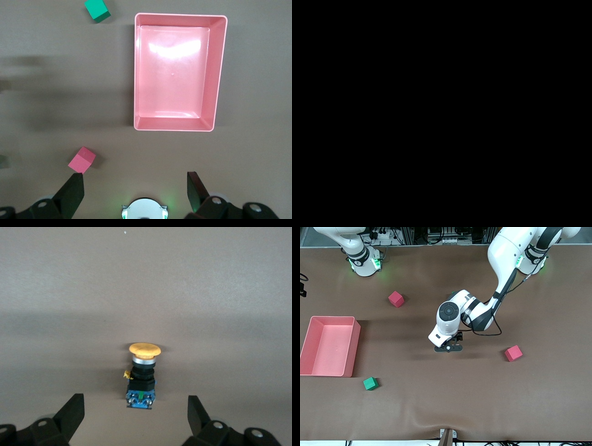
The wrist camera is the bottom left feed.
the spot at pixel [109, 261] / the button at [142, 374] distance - 14 centimetres
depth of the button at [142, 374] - 21 centimetres
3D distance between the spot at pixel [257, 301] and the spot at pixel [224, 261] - 7 centimetres
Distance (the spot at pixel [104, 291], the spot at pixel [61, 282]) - 5 centimetres
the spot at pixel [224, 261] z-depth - 22 centimetres
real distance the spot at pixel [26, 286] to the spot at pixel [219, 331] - 25 centimetres
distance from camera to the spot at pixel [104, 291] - 22 centimetres
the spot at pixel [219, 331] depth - 23 centimetres
